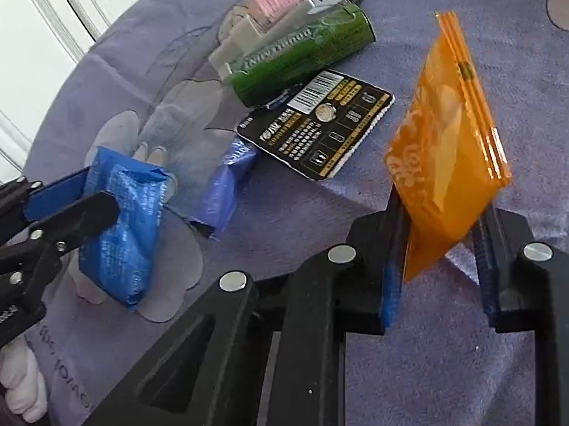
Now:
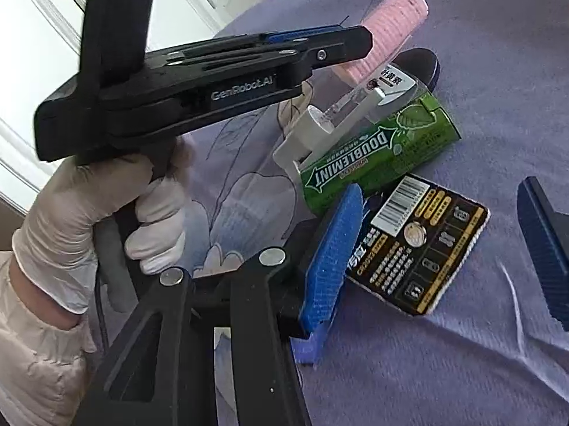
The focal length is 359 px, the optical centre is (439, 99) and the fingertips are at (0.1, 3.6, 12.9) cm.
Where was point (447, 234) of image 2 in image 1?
[354, 112]
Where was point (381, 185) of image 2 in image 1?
[302, 73]
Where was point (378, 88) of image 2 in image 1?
out of view
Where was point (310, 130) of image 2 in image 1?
[245, 35]
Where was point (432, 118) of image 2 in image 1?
[352, 17]
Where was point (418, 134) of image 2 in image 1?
[338, 29]
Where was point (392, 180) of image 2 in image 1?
[312, 71]
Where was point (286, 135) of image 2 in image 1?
[223, 42]
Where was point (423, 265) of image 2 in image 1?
[330, 137]
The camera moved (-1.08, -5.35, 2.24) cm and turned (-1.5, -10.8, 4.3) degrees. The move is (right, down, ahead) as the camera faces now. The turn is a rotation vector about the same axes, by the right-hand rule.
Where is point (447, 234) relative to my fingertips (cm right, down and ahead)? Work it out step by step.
Match in image 1: (354, 112)
Lens distortion: small
Without the rotation = (354, 112) rotated by (1.5, 10.8, -4.3) degrees = (424, 106)
Disparity in y = 106 - 234 = -128 px
Pixels from centre = 106 - 99 = 7 px
Depth = (focal length * move down - pixels from centre * move ahead) / disparity = (359 * (-5.35) - 7 * 2.24) / (-128) = (-1920.65 - 15.68) / (-128) = -1936.33 / (-128) = 15.1 cm
Right of the camera ~ 0.4 cm
Down from the camera ~ 6.1 cm
Offset = (right, down, depth) - fingertips = (0.4, 6.1, 15.1) - (0.1, 3.6, 12.9) = (0.3, 2.5, 2.2) cm
Would closing now pinch that exact spot? no
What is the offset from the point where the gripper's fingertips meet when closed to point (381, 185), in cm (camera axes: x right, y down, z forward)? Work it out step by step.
Match in image 1: (302, 73)
Lens distortion: small
Without the rotation = (302, 73) rotated by (1.5, 10.8, -4.3) degrees = (373, 72)
Disparity in y = 72 - 185 = -113 px
Pixels from centre = 72 - 99 = -27 px
Depth = (focal length * move down - pixels from centre * move ahead) / disparity = (359 * (-5.35) - (-27) * 2.24) / (-113) = (-1920.65 - (-60.48)) / (-113) = -1860.17 / (-113) = 16.5 cm
Right of the camera ~ -2.7 cm
Down from the camera ~ 4.1 cm
Offset = (right, down, depth) - fingertips = (-2.7, 4.1, 16.5) - (0.1, 3.6, 12.9) = (-2.8, 0.5, 3.6) cm
Would closing now pinch that exact spot? no
